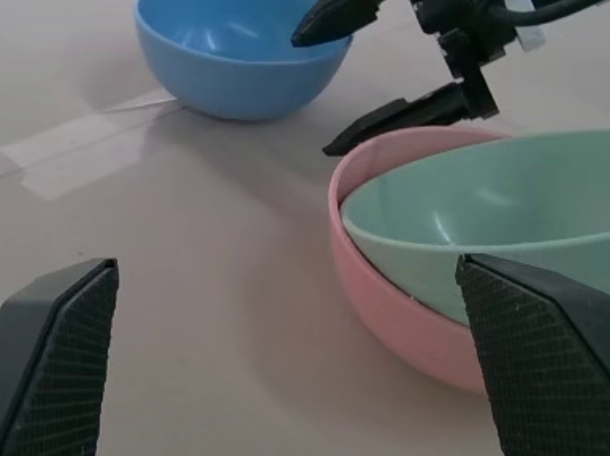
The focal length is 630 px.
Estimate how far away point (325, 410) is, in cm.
22.6
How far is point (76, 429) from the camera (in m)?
0.078
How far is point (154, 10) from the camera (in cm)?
40.3
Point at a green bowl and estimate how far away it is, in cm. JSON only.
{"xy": [550, 220], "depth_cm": 26.7}
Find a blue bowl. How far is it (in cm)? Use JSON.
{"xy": [243, 45], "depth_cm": 43.1}
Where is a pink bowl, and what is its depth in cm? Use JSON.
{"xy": [423, 317], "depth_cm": 20.9}
